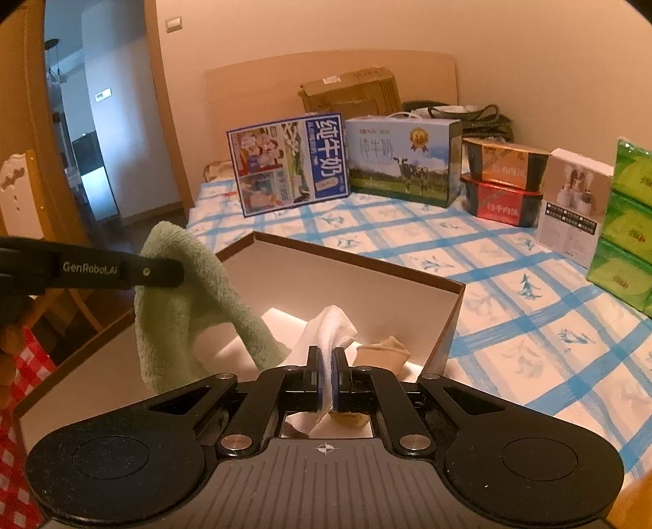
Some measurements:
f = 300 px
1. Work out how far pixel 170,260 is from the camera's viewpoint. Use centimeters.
18.7 centimeters
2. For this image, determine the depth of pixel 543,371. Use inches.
10.6 inches
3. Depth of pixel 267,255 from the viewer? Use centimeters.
35.7 centimeters
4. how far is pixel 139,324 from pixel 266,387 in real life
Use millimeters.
154 millimeters
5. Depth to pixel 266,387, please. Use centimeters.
8.3 centimeters
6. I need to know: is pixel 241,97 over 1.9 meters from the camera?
No
